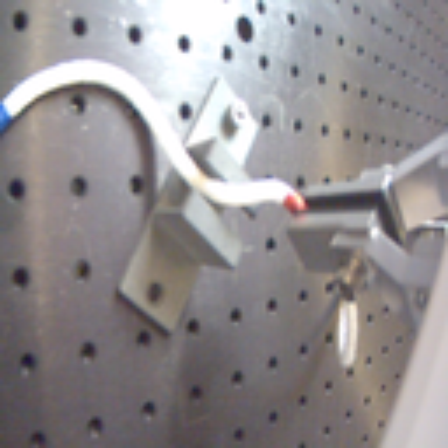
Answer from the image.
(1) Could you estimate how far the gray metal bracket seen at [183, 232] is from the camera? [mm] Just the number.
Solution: 143
